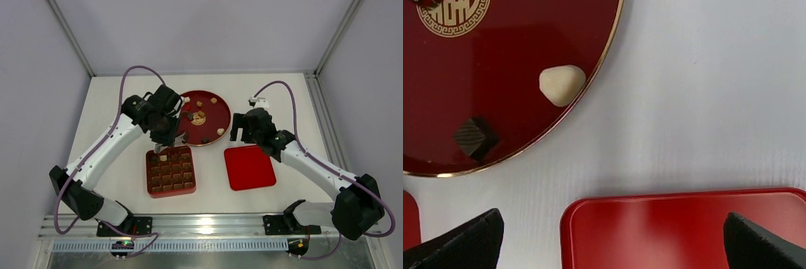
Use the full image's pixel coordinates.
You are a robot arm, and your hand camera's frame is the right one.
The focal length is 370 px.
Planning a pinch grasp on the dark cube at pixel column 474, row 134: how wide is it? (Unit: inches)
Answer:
Roughly 1.1 in.
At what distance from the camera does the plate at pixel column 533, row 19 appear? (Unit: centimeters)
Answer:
28.3 cm or so.
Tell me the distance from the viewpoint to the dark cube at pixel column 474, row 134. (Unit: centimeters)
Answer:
It's about 28.0 cm away.
